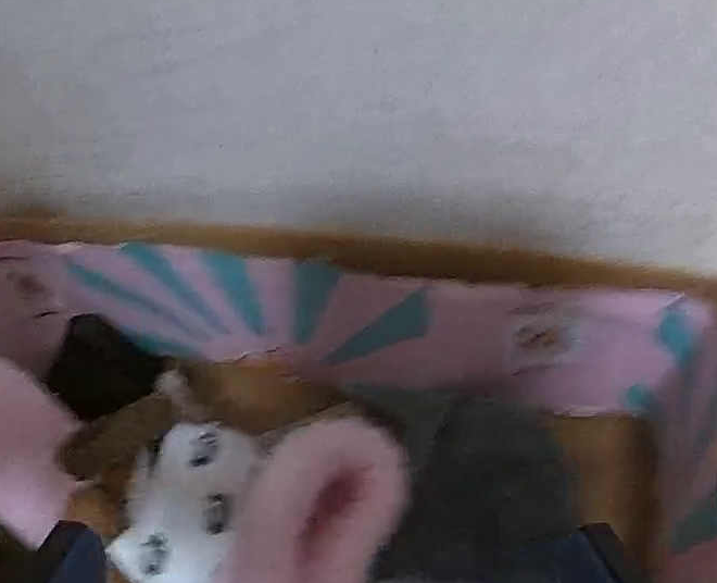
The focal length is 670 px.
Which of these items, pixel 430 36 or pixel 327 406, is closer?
pixel 430 36

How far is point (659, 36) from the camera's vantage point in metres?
0.136

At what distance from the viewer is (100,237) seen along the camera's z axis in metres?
0.240

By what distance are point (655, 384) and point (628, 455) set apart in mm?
30

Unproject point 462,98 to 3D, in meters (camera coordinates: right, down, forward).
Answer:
(0.027, -0.051, 0.170)

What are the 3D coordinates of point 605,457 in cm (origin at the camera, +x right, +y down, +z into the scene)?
(9.6, 6.2, 23.9)

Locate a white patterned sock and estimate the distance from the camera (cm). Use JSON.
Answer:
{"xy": [183, 505], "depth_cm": 21.0}

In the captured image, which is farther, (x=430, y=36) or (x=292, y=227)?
(x=292, y=227)

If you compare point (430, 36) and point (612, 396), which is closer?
point (430, 36)

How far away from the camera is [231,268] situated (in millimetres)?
229

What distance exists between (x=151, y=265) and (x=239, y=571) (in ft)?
0.376

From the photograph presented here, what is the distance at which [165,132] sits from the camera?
20.6 cm

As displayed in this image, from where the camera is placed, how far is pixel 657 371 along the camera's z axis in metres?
0.226

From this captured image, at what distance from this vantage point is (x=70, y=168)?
9.10 inches

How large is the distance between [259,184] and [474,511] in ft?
0.433

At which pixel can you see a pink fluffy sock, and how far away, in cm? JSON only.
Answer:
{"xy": [318, 537], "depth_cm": 19.4}

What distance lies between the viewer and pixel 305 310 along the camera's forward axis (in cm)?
23.9

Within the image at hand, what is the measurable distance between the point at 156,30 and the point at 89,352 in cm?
14.9

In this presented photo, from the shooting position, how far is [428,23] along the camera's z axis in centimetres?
15.3
